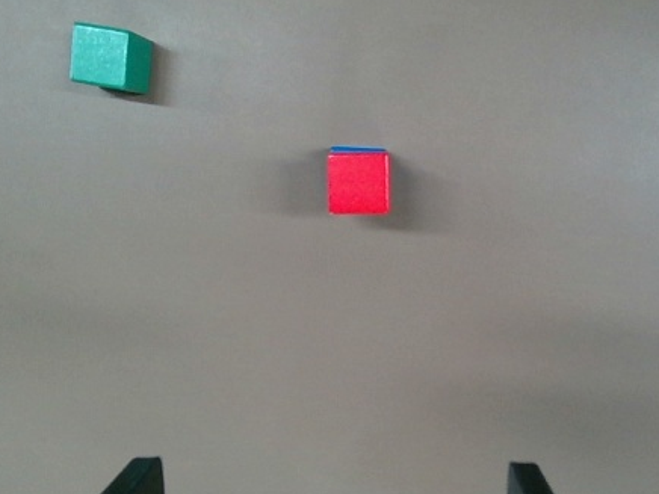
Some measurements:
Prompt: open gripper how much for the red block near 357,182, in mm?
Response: around 51 mm

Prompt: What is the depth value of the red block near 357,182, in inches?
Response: around 18.5 in

